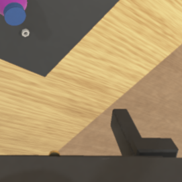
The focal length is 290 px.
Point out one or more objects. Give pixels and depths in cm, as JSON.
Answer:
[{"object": "nut", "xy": [24, 31], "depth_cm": 53.8}]

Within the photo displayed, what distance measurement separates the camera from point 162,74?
6.663 ft

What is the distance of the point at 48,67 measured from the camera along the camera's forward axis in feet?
2.107

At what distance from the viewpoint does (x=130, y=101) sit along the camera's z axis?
7.104 ft

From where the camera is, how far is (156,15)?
63.9 centimetres

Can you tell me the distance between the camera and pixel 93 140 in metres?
2.440

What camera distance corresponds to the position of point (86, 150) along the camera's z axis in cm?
252.7

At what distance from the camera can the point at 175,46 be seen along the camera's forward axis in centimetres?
73.8

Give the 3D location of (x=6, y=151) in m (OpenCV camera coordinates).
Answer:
(-0.255, 0.184, 0.851)

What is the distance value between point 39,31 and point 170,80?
5.534 ft

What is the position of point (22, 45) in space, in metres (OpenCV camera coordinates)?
(-0.137, -0.092, 0.569)

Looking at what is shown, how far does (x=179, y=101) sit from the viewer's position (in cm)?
239.0

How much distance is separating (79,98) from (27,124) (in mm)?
162
